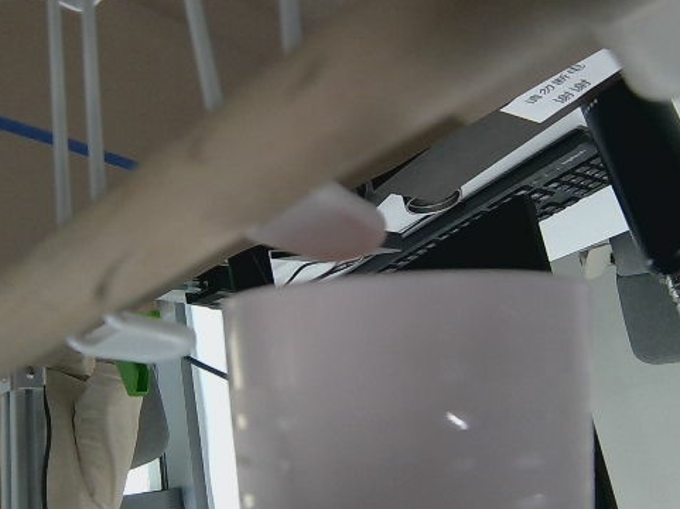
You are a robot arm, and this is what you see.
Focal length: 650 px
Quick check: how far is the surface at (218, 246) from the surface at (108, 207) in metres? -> 0.013 m
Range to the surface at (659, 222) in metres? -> 0.515 m
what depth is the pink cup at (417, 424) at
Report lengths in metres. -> 0.113 m
